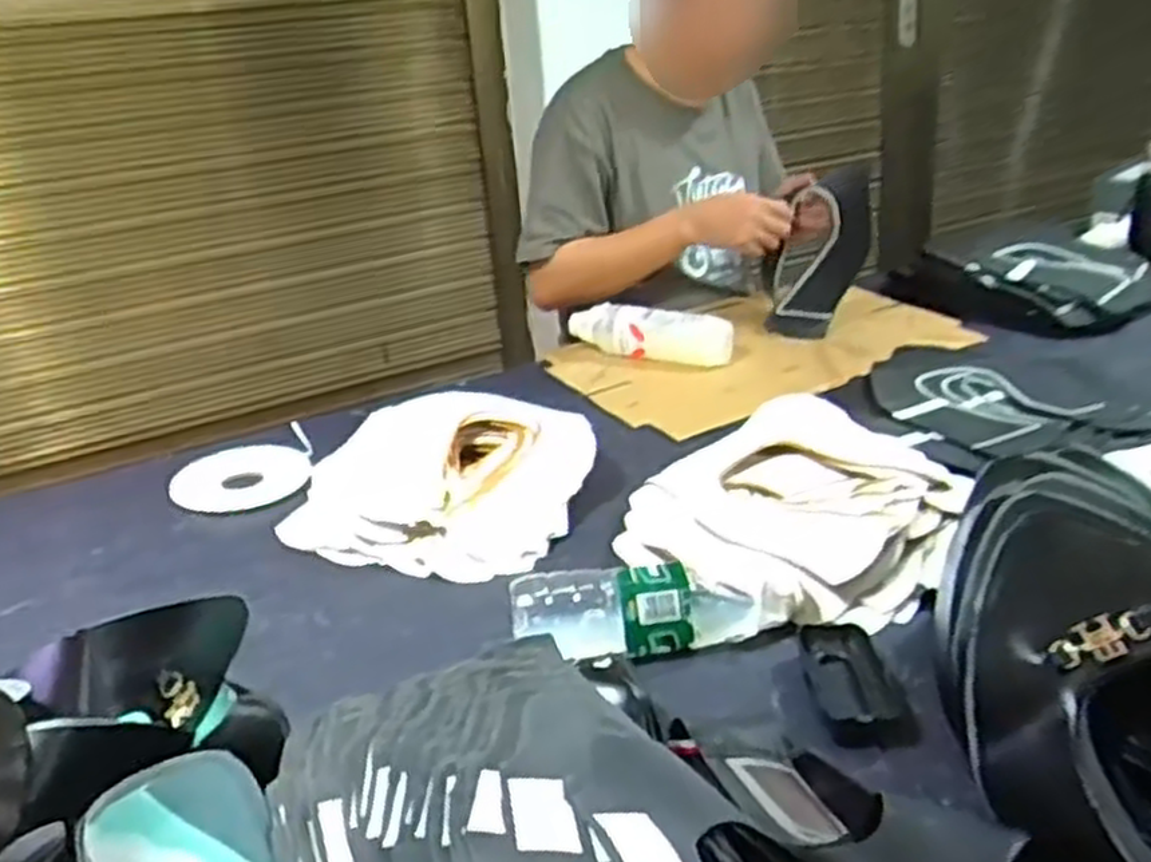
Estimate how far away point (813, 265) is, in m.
1.315
